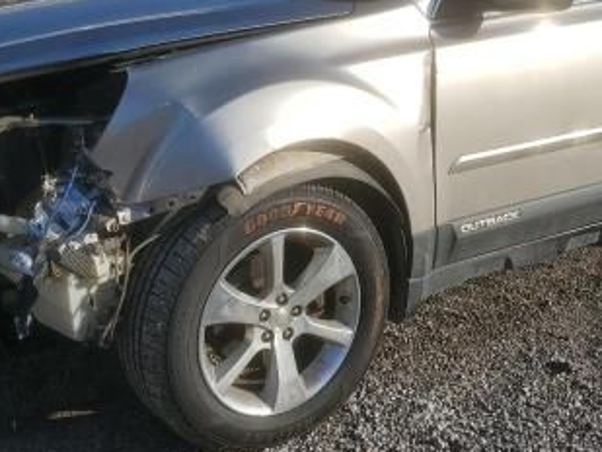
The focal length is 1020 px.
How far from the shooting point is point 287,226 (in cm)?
291

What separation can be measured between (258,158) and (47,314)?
0.69 meters

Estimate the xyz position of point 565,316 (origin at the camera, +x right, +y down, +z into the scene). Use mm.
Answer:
(1047, 358, 3982)

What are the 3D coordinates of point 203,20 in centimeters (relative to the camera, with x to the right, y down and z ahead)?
(-29, -61, 300)

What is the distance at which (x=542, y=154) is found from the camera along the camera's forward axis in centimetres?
345

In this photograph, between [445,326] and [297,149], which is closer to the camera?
[297,149]

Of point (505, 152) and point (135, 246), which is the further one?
point (505, 152)

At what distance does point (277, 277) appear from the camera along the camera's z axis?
297cm

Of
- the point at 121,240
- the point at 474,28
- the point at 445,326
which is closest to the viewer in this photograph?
the point at 121,240

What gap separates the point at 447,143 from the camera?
3.20m

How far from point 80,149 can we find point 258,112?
1.58ft

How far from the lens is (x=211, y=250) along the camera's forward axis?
2767 mm

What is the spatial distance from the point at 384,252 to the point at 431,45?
0.67m

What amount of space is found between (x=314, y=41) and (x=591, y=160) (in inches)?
48.3

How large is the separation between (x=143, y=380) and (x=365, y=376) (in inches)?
37.0

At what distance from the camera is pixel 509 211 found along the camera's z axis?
3.44m

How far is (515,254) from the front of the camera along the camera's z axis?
3.53 metres

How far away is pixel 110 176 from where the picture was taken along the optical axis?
2.64 metres

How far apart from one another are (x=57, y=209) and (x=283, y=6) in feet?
3.26

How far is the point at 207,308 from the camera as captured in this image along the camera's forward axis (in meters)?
2.83

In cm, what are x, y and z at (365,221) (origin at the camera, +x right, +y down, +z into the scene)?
(20, -2, 308)

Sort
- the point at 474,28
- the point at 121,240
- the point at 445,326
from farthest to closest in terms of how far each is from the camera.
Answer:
the point at 445,326 → the point at 474,28 → the point at 121,240

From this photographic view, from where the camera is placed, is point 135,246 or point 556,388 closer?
point 135,246
